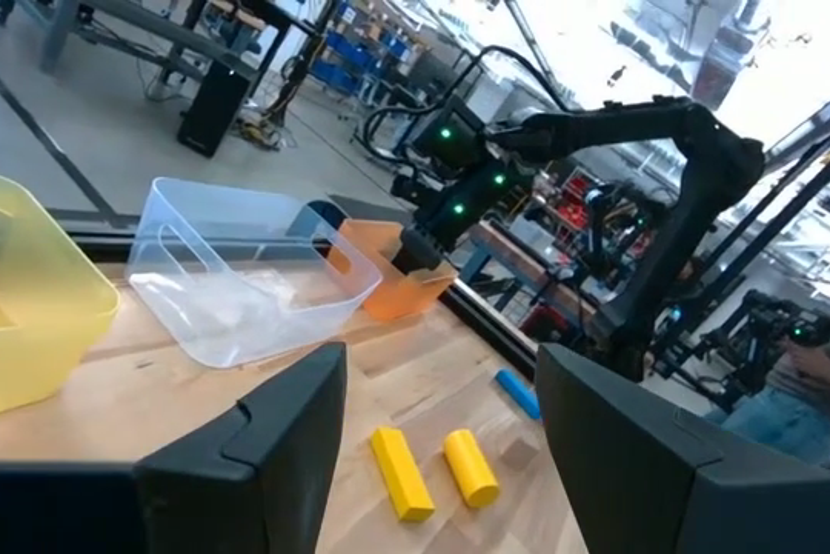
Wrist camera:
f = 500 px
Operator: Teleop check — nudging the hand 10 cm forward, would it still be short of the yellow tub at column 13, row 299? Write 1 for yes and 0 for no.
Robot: 1
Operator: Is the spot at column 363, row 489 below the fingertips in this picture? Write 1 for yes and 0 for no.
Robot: 1.
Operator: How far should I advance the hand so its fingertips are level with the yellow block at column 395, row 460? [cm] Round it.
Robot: Measured along the approach axis, the fingertips are short of the yellow block at column 395, row 460 by 22 cm.
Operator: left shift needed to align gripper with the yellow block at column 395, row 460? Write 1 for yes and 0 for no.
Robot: 1
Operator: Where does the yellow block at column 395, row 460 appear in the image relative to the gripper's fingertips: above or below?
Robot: In the image, the yellow block at column 395, row 460 is below the gripper's fingertips.
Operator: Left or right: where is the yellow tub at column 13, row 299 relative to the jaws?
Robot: For alignment with the yellow tub at column 13, row 299, the direction of travel is left.
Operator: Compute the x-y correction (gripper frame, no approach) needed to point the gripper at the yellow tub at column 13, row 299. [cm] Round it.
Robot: To line the gripper up with the yellow tub at column 13, row 299 in its own frame, it should move 25 cm left and 6 cm down.
